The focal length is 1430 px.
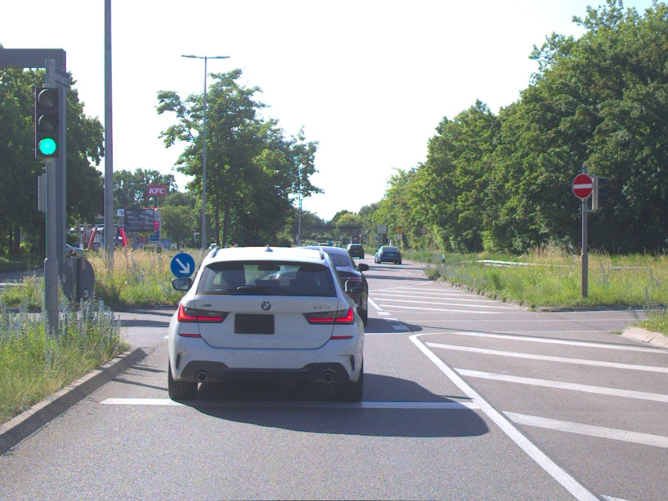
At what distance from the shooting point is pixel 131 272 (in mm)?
34007

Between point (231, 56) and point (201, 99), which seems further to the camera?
point (201, 99)

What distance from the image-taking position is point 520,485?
29.5 feet

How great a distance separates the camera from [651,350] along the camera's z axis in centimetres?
2112

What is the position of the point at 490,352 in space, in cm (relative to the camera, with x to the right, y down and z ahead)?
(219, 142, 2004)

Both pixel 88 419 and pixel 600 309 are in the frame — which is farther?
pixel 600 309

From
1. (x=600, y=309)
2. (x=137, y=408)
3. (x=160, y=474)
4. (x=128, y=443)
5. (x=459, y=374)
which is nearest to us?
(x=160, y=474)

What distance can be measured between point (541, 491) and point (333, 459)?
5.53ft

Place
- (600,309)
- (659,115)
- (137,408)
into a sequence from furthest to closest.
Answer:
(659,115) > (600,309) > (137,408)

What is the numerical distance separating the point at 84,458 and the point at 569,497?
3405 mm

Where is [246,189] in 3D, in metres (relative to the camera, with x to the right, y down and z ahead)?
(-4.61, -3.20, 75.10)

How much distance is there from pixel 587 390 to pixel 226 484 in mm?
7033

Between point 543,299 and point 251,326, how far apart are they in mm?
24648

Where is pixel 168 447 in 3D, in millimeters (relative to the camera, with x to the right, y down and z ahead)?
(-1216, 1437, 10482)

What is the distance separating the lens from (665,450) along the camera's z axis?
1080cm

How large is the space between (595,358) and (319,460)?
10086 mm

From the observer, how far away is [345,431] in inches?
454

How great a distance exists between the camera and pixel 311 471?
951cm

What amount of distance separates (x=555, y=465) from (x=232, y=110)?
66.3 m

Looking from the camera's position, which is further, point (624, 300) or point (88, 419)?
point (624, 300)

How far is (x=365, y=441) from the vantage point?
434 inches

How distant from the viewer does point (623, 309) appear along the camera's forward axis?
3349 cm

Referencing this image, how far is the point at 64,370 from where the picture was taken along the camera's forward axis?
14228 mm
